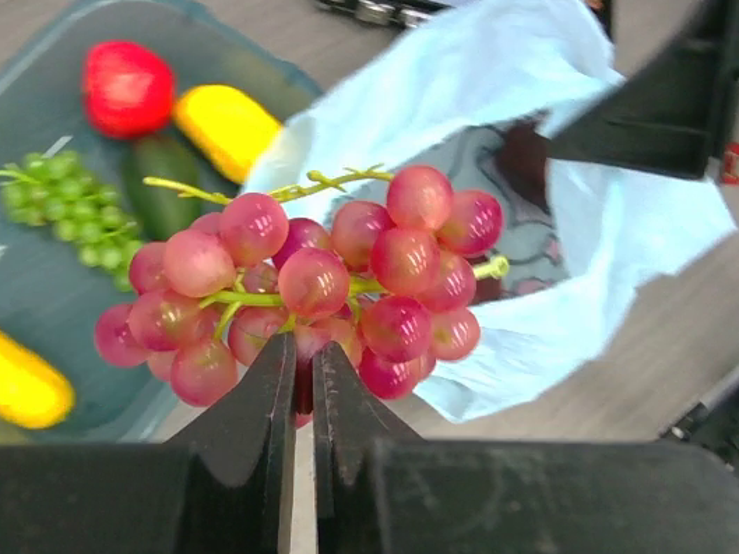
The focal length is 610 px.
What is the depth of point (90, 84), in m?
0.472
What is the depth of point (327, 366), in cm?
12.0
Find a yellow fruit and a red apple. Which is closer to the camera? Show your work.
Yellow fruit: pixel (13, 383), depth ≈ 42.2 cm
Red apple: pixel (127, 81), depth ≈ 46.9 cm
Depths: 42.2 < 46.9
Closer to the camera: yellow fruit
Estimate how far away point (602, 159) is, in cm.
32.3
